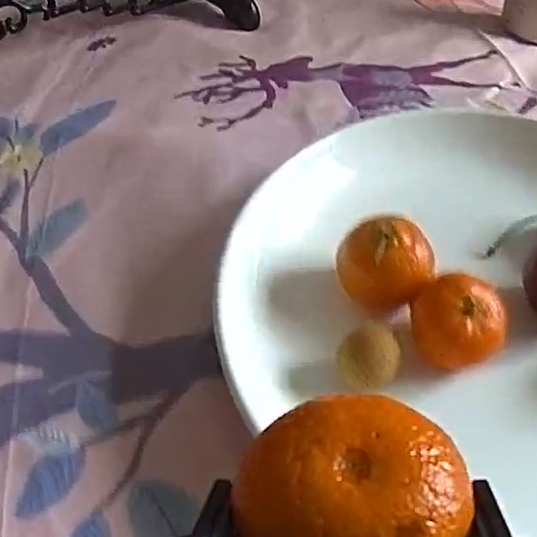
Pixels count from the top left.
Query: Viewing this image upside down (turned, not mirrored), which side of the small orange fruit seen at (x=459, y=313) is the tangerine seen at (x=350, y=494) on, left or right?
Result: right
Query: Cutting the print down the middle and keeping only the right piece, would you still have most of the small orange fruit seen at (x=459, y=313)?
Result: yes
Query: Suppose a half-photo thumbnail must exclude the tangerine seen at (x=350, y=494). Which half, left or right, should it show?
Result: left
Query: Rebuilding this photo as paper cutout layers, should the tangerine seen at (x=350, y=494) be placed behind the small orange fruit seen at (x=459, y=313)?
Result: no
